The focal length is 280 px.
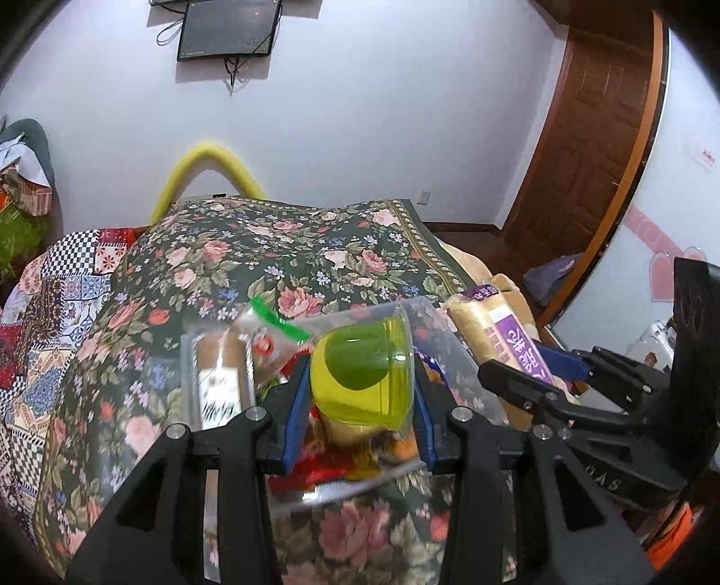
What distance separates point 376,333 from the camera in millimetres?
108

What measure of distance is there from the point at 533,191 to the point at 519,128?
0.481m

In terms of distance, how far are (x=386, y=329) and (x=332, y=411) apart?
0.129 ft

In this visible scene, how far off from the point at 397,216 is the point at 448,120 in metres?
1.188

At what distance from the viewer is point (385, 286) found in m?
0.401

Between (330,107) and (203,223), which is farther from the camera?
(330,107)

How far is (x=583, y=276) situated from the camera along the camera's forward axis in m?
0.935

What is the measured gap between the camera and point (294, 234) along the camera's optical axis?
1.715ft

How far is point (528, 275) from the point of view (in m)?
1.534

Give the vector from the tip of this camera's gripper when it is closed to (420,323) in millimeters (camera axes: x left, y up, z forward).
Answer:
(-67, -1, 171)

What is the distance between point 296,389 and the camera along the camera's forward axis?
92mm

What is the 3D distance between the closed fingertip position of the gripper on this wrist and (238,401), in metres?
0.075

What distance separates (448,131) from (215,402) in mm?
1697

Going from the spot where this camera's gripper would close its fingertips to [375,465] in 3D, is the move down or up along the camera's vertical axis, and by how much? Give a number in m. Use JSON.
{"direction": "down", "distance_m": 0.096}

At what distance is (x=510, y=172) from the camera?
1.760m

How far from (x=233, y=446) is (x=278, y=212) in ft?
1.989

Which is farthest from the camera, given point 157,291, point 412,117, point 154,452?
point 412,117

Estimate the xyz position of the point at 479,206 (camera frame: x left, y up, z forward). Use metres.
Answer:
(-0.911, 0.645, 1.907)

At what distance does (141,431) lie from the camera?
17.8 centimetres

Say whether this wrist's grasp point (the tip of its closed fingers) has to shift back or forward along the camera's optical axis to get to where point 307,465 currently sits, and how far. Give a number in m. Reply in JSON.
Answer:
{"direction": "forward", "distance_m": 0.032}

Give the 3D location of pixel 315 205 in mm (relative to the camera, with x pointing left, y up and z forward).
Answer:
(239, 451, 1408)

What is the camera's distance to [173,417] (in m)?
0.204

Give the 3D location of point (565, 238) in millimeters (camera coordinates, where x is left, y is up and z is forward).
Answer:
(-1402, 356, 1486)

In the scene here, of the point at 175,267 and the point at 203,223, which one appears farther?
the point at 203,223

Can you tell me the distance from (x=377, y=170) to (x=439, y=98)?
0.561 meters

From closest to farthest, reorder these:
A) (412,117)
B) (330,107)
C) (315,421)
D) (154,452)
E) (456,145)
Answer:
(154,452)
(315,421)
(330,107)
(412,117)
(456,145)

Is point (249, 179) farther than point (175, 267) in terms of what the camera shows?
Yes
